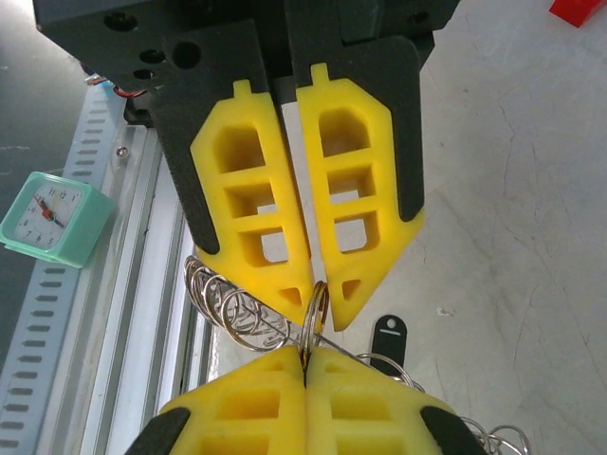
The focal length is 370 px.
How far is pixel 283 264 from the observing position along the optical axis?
0.302 ft

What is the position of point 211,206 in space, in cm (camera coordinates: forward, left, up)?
(8.8, 2.1, 0.5)

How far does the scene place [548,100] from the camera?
0.312 metres

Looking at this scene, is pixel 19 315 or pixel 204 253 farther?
pixel 19 315

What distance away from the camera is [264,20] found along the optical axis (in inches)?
3.25

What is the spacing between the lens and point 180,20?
0.078 m

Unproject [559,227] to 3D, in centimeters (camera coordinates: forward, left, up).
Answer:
(27.3, -19.2, 0.1)

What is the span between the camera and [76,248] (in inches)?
10.83

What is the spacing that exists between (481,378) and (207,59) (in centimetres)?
25.2

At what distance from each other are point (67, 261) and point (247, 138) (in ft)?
0.808

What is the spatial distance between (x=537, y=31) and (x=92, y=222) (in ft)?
1.377

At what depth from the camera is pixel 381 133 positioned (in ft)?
0.271

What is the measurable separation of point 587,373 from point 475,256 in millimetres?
98

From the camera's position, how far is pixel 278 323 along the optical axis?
0.263 meters

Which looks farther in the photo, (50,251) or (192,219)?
(50,251)

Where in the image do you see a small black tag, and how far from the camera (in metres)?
(389, 334), 0.256 metres

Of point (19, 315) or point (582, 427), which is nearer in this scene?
point (582, 427)

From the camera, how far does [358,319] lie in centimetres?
26.1
